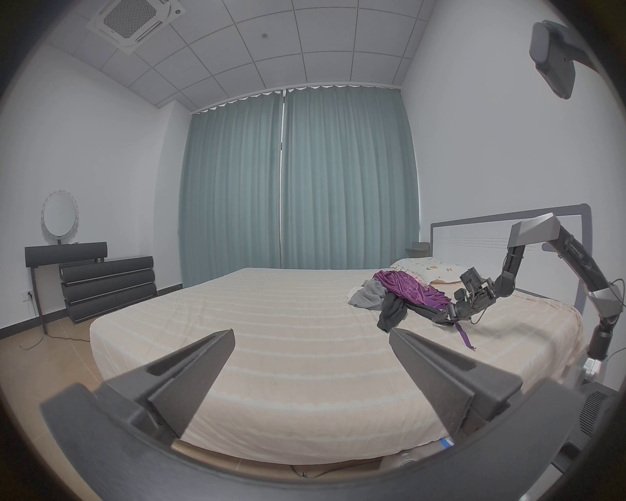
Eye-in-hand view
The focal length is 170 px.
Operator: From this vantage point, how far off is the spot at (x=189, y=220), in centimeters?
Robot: Looks like 211.9 cm.
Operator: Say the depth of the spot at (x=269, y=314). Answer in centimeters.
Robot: Maybe 63.1 cm.
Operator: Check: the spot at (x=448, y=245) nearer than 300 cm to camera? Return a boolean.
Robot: true
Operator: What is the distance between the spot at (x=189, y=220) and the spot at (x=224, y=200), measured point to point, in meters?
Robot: Just about 0.668 m.
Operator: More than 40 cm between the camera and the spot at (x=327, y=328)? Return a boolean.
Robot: true
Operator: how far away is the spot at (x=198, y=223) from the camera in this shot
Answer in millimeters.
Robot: Approximately 2108 mm.
